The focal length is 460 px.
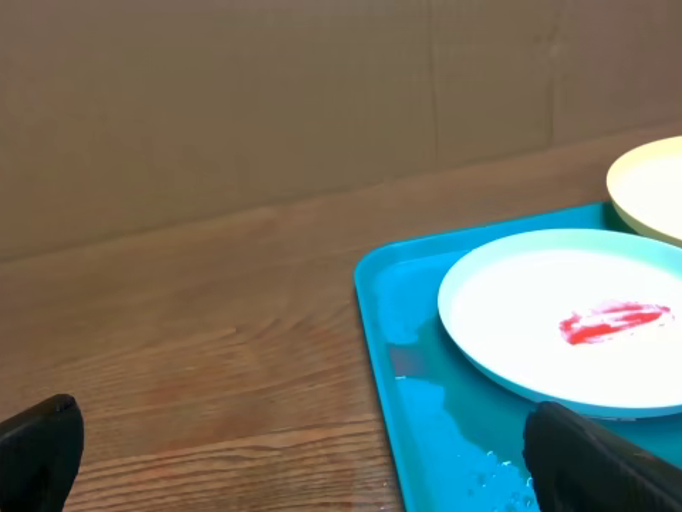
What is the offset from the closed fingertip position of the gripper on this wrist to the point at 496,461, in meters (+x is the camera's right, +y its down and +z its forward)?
(0.092, 0.078, 0.161)

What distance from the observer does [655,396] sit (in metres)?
0.270

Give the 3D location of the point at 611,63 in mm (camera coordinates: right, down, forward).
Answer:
(326, -233, 579)

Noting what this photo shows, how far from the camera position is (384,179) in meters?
0.615

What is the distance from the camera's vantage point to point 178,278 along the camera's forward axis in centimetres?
49.2

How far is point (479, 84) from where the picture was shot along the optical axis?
57.5cm

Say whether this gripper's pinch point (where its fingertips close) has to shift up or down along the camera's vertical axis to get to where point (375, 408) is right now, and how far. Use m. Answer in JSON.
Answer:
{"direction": "down", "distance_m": 0.065}

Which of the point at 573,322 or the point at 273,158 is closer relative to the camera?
the point at 573,322

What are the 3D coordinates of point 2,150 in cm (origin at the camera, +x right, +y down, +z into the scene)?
(-43.1, -13.5, 55.1)

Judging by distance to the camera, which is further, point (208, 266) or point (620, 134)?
point (620, 134)

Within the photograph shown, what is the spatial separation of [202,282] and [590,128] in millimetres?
523

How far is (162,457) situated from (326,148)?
0.415m

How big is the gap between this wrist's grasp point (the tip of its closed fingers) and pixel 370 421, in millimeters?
213

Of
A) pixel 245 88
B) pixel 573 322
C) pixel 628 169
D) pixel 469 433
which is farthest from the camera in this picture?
pixel 245 88

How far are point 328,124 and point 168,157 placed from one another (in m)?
0.209

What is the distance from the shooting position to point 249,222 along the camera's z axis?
22.85 inches

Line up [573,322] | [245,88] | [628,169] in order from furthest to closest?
[245,88]
[628,169]
[573,322]

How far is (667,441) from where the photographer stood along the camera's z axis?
25.1cm

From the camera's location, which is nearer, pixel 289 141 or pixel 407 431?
pixel 407 431

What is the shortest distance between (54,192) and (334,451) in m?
0.525

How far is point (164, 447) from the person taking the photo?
0.300 metres

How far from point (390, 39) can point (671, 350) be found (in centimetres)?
41.9

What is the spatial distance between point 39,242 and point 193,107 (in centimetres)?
30.0

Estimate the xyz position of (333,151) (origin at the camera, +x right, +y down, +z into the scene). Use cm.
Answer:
(-1.1, -13.4, 59.5)

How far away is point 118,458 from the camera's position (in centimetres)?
29.8

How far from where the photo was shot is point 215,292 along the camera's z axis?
1.486 ft

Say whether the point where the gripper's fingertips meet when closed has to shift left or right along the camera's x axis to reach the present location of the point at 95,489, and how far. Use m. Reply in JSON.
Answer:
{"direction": "left", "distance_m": 0.147}
